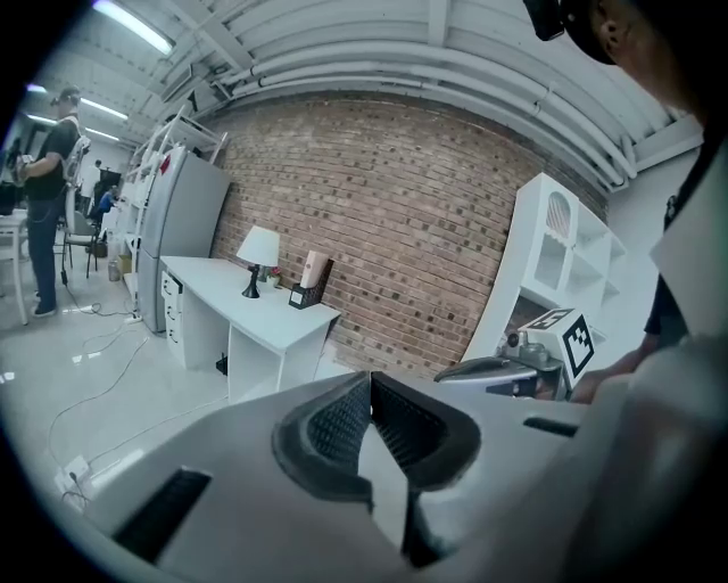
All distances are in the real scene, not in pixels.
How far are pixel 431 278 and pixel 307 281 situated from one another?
0.718 metres

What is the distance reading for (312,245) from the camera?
113.1 centimetres

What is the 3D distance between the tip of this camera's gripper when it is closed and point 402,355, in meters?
1.065

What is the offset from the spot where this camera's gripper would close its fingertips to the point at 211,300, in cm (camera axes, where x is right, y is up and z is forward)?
(-70.8, -0.3, 50.6)

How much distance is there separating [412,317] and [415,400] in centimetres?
101.5

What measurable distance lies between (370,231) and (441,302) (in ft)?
2.049

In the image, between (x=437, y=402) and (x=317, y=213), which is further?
(x=317, y=213)

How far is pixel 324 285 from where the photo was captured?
112.1cm

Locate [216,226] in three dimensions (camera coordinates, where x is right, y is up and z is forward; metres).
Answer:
(-1.463, 0.599, 1.307)

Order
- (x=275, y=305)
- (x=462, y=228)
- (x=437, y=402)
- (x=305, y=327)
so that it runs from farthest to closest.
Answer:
(x=462, y=228), (x=275, y=305), (x=305, y=327), (x=437, y=402)

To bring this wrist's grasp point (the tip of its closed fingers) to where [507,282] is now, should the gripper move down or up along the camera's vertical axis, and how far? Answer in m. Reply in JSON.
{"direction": "up", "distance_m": 0.077}

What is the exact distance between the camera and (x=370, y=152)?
1008 millimetres

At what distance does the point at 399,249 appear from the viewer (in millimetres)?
1029

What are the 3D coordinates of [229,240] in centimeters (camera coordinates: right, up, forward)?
(-124.1, 42.1, 128.0)

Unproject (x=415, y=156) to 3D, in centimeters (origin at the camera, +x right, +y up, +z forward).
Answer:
(32.1, 86.9, 95.8)

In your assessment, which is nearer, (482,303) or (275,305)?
(275,305)

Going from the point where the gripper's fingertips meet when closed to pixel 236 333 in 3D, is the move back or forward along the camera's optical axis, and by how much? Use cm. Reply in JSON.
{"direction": "forward", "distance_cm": 57.7}

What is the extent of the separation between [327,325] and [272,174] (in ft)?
4.186

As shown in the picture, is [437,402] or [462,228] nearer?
[437,402]

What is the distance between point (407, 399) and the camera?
0.073m

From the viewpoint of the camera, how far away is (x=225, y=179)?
1.111m

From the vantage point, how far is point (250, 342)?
2.624 ft

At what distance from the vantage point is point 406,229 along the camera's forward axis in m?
1.011

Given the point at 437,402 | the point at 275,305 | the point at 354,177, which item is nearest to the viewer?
the point at 437,402

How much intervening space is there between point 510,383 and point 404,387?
0.141 metres

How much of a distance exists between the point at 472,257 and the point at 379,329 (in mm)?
738

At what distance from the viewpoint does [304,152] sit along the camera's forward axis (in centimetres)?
109.3
